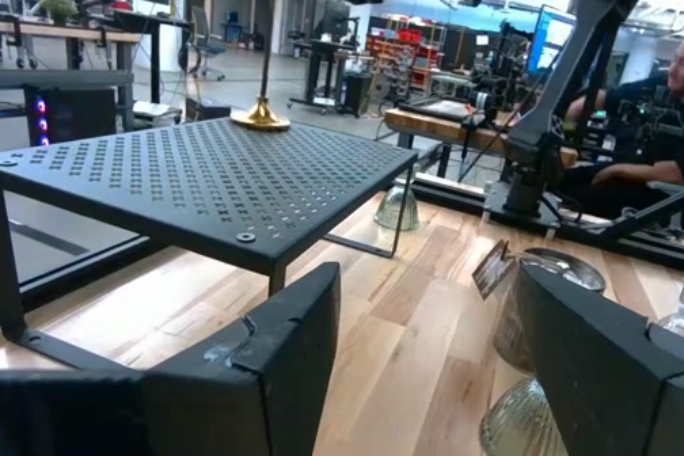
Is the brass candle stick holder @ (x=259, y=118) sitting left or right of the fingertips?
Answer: Confirmed: left.
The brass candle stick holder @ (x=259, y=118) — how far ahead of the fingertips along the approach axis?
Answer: About 39.5 cm along the axis.
